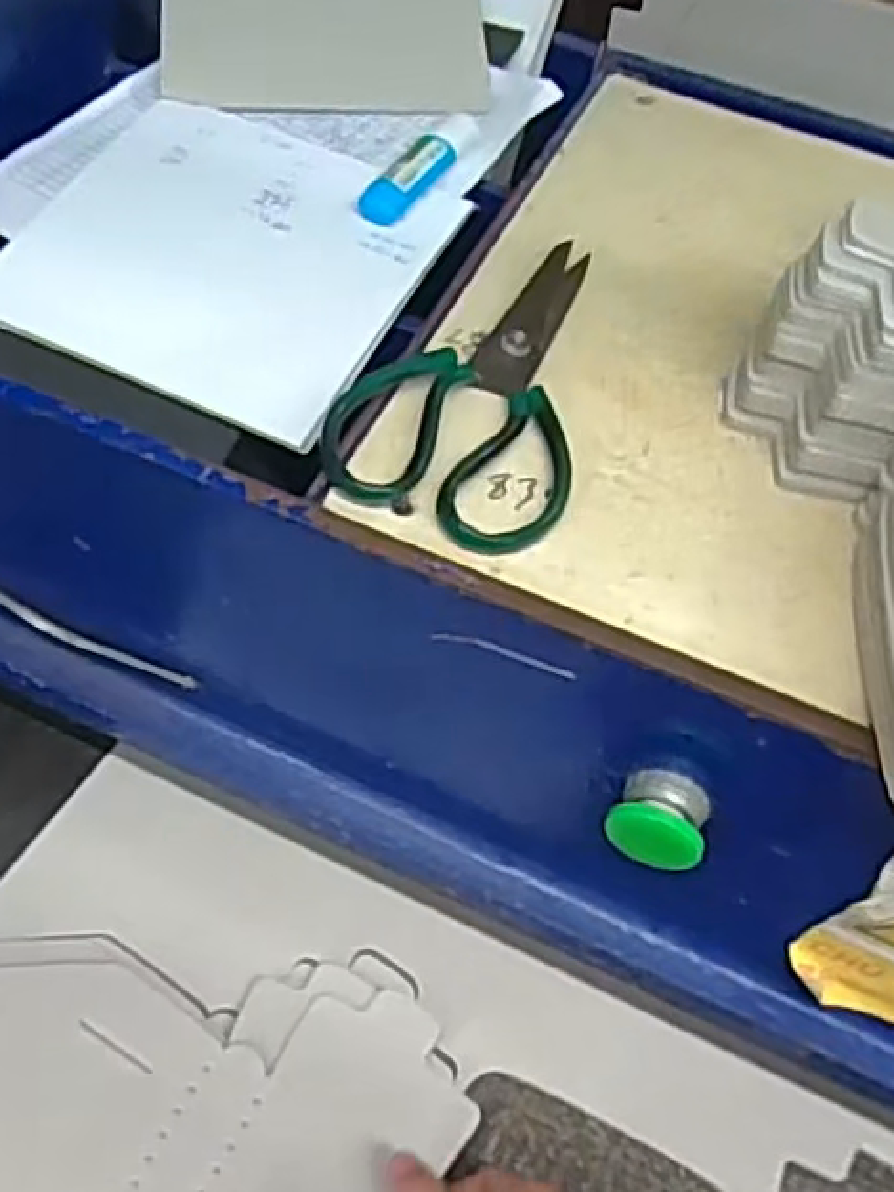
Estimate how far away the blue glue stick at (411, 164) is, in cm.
60.4
